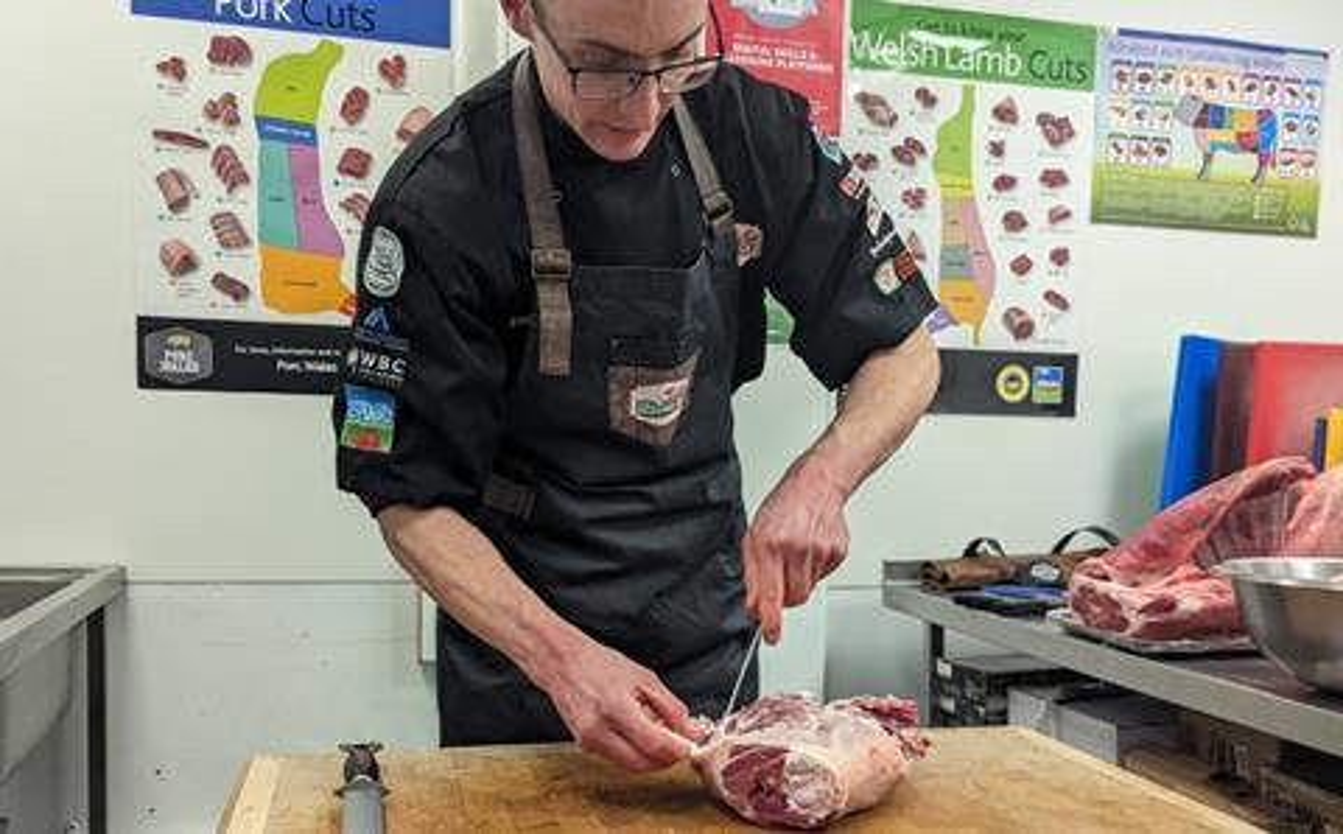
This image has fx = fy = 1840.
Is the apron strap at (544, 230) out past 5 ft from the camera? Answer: Yes
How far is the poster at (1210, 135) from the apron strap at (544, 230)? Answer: 5.3 ft
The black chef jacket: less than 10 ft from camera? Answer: Yes
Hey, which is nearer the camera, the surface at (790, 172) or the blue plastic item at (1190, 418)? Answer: The surface at (790, 172)
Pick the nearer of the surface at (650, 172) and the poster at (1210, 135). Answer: The surface at (650, 172)
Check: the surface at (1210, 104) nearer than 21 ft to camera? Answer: Yes
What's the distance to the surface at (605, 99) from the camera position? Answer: 5.8 ft
